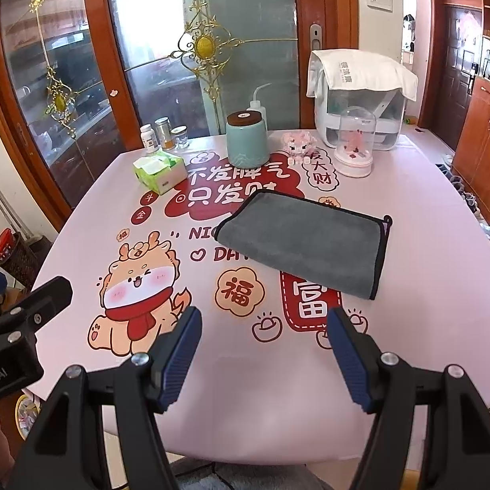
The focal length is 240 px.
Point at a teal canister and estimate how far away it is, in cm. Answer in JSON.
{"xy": [246, 133], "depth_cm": 54.1}
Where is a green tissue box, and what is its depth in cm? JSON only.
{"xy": [160, 171], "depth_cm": 54.8}
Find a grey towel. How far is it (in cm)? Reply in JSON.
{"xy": [337, 248], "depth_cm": 41.9}
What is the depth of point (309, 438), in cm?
23.8
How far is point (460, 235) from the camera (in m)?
0.422
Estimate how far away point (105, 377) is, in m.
0.065
